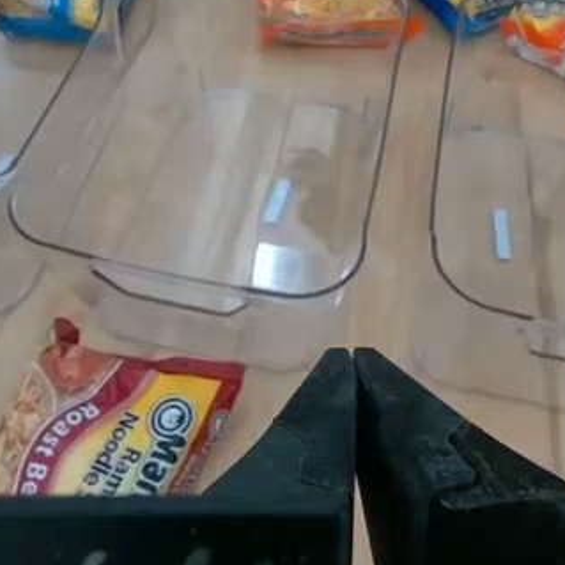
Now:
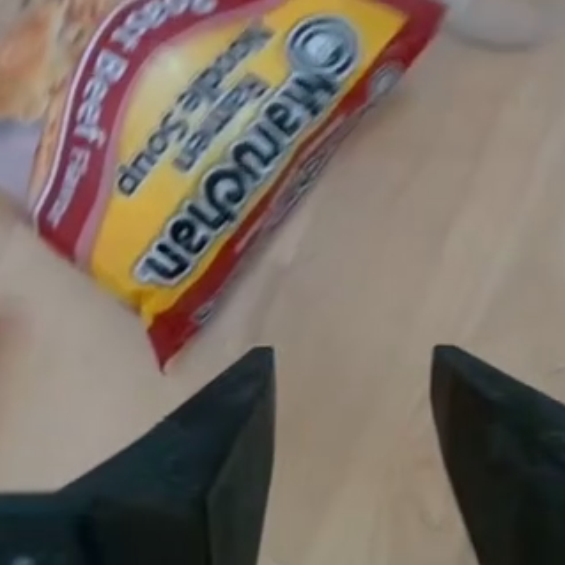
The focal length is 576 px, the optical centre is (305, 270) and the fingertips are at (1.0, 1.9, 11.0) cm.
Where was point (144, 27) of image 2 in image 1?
[56, 439]
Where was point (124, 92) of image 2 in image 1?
[49, 486]
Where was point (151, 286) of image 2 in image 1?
out of view
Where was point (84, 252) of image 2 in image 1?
out of view
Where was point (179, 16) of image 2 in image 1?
[78, 424]
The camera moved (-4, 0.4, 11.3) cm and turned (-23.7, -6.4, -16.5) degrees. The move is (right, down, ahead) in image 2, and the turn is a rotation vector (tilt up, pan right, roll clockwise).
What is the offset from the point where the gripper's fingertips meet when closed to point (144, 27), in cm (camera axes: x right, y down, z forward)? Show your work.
Same point in image 1: (56, 439)
Lens distortion: small
Corrected for the turn = (56, 439) rotated by (23.7, 6.4, 16.5) degrees = (129, 132)
Shift in y = 132 - 27 = 105 px
Pixels from centre = 132 - 270 = -138 px
Depth = (focal length · move down - pixels from centre · move ahead) / shift = (576 · 0.4 - (-138) · 11.3) / 105 = (230.4 - (-1559.4)) / 105 = 1789.8 / 105 = 17.0 cm
Right of the camera = (x - centre x) · depth / focal length = (144 - 305) · 17.0 / 576 = -4.8 cm
Down from the camera = (y - centre y) · depth / focal length = (27 - 270) · 17.0 / 576 = -7.2 cm
From the fingertips = (right, down, depth) - fingertips = (-4.8, -7.2, 17.0) - (1.0, 1.9, 11.0) = (-5.8, -9.1, 6.0) cm
Between the fingers? no
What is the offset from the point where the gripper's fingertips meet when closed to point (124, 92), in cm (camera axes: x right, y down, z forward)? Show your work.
Same point in image 1: (49, 486)
Lens distortion: small
Corrected for the turn = (49, 486) rotated by (23.7, 6.4, 16.5) degrees = (118, 173)
Shift in y = 173 - 92 = 81 px
Pixels from centre = 173 - 270 = -97 px
Depth = (focal length · move down - pixels from centre · move ahead) / shift = (576 · 0.4 - (-97) · 11.3) / 81 = (230.4 - (-1096.1)) / 81 = 1326.5 / 81 = 16.4 cm
Right of the camera = (x - centre x) · depth / focal length = (124 - 305) · 16.4 / 576 = -5.2 cm
Down from the camera = (y - centre y) · depth / focal length = (92 - 270) · 16.4 / 576 = -5.1 cm
From the fingertips = (right, down, depth) - fingertips = (-5.2, -5.1, 16.4) - (1.0, 1.9, 11.0) = (-6.2, -7.0, 5.4) cm
Between the fingers? no
